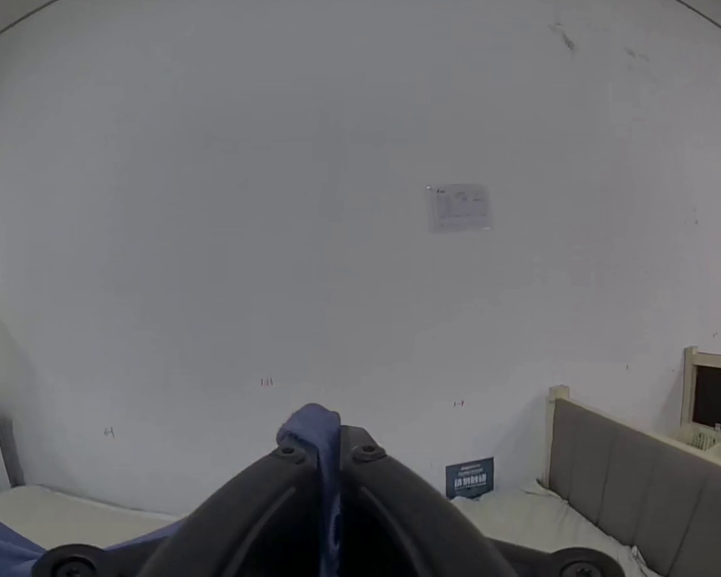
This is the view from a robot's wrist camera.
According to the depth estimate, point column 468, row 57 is 1208mm from the camera.
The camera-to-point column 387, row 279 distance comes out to 1132mm.
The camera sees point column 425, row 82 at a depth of 1188mm.
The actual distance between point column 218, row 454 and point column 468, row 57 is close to 1763mm.
